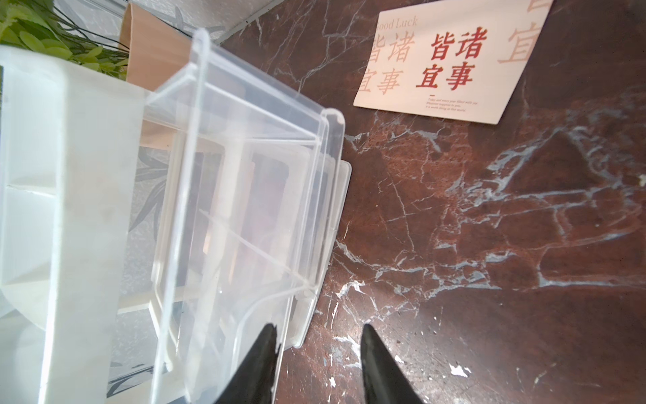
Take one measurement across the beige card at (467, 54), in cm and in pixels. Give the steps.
Actual span ≈ 14.2 cm
Edge pixels: (373, 43), (526, 62)
Span in the image = √((526 − 373)² + (62 − 43)²) = 154 px
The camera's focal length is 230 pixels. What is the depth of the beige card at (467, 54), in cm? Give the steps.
Depth = focal length × actual span / span in the image = 230 × 14.2 / 154 = 21.2 cm
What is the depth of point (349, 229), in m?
0.266
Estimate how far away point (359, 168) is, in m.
0.262
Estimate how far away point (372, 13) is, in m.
0.263
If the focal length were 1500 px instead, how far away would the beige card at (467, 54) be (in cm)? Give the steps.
Depth = focal length × actual span / span in the image = 1500 × 14.2 / 154 = 138.3 cm
